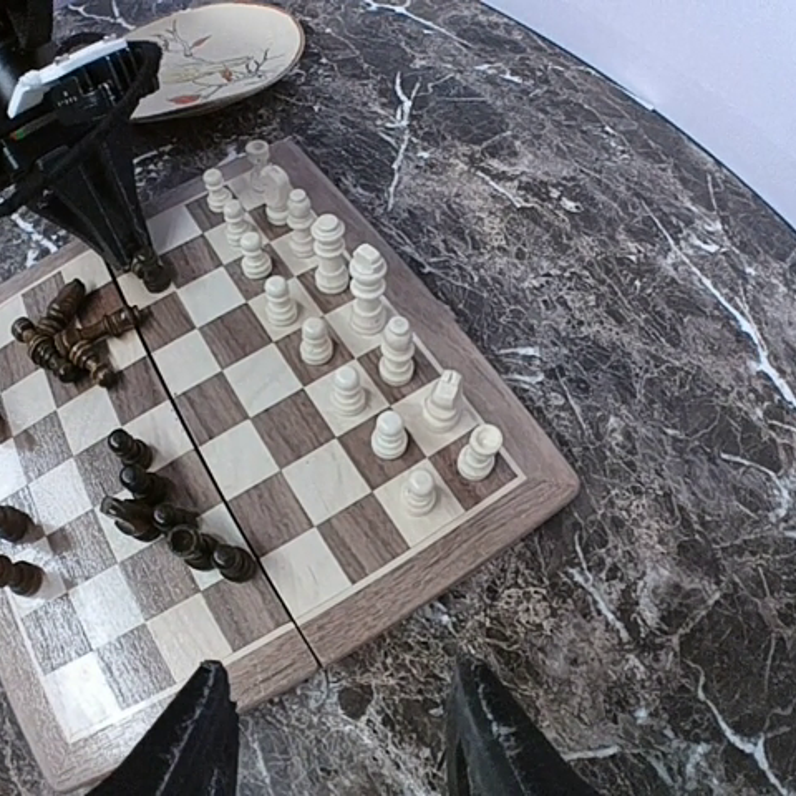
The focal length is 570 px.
side offset from the gripper to the small dark pawn near (x=131, y=451) (inches; count right as positive):
-3.7
finger-to-board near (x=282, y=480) gap (inches):
6.4
